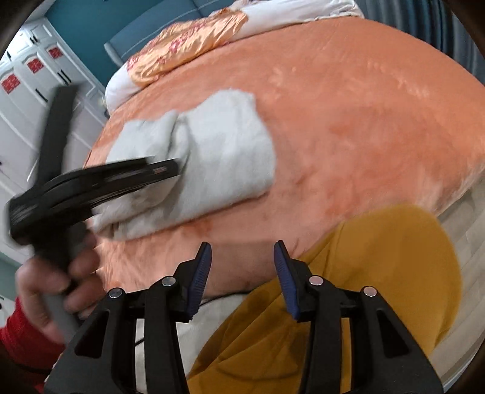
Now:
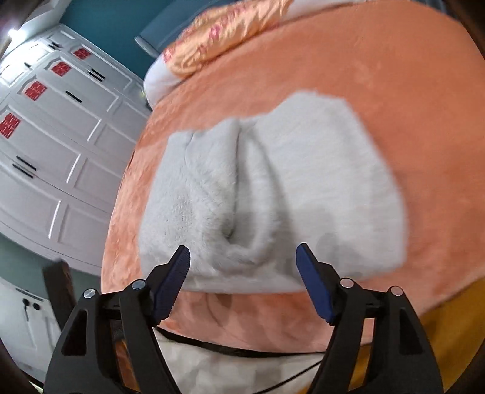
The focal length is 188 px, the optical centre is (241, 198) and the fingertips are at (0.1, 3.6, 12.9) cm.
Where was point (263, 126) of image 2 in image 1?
[192, 115]
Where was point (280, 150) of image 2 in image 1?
[199, 127]
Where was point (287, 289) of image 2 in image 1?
[190, 215]
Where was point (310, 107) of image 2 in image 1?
[224, 99]
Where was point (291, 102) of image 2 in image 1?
[214, 97]
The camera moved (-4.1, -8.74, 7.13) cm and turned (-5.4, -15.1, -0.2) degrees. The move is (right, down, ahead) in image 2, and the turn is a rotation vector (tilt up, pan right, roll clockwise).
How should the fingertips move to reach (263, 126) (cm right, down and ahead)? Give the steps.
Same point in image 1: (192, 115)
Lens distortion: too large to triangulate
Estimated depth ≈ 24.5 cm
Right of the camera ≈ 3.0 cm
Down from the camera ≈ -9.9 cm
From the fingertips = (right, down, depth) - fingertips = (3.0, -9.9, 24.5) - (0.1, 3.6, 12.9) = (2.9, -13.5, 11.6) cm
Between the fingers? no
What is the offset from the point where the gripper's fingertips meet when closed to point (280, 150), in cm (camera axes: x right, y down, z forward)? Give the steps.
Same point in image 1: (199, 127)
Lens distortion: too large to triangulate
Estimated depth ≈ 20.9 cm
Right of the camera ≈ 4.4 cm
Down from the camera ≈ -5.6 cm
From the fingertips = (right, down, depth) - fingertips = (4.4, -5.6, 20.9) - (0.1, 3.6, 12.9) = (4.3, -9.2, 8.0) cm
Between the fingers? no
